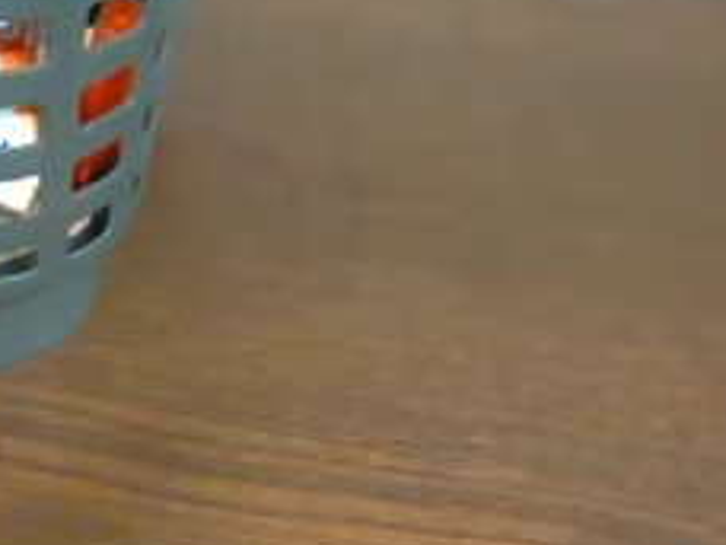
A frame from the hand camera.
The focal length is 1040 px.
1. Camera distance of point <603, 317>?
0.363 m
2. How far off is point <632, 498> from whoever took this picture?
0.310 m
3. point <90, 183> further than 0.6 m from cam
no
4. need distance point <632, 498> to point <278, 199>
0.156 m
